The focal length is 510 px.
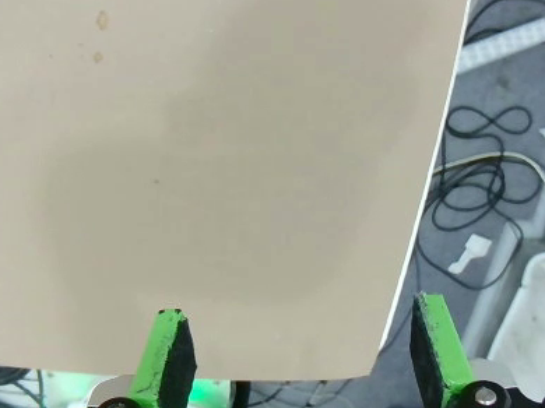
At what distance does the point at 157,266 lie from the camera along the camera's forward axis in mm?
355

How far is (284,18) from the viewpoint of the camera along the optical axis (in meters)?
0.288

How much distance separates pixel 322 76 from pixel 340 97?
0.018 meters

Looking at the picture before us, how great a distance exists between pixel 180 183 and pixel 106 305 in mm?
118

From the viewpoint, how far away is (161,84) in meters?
0.298

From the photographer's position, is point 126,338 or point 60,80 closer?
point 60,80

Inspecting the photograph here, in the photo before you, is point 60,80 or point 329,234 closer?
point 60,80

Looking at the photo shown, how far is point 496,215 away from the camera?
1510mm

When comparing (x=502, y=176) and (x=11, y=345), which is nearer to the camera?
(x=11, y=345)

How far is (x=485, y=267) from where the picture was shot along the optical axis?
159.2 centimetres

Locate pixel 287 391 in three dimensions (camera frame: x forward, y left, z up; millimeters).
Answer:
(1672, -47, -649)

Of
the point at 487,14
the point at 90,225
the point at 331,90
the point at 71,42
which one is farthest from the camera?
the point at 487,14

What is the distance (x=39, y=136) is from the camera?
0.303 meters

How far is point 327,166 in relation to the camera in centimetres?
33.4

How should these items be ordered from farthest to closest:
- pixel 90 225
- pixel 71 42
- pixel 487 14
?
pixel 487 14, pixel 90 225, pixel 71 42

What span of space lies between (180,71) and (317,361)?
0.854ft

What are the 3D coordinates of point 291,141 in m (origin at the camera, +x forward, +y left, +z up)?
(0.324, -0.012, 0.040)

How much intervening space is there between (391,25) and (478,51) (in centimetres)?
111.4

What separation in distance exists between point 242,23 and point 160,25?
0.049 meters

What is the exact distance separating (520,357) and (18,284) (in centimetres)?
159.9

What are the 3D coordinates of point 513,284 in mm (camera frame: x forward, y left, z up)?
(1570, -815, -272)

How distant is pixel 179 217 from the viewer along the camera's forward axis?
0.339 metres

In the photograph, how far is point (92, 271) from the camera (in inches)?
13.85
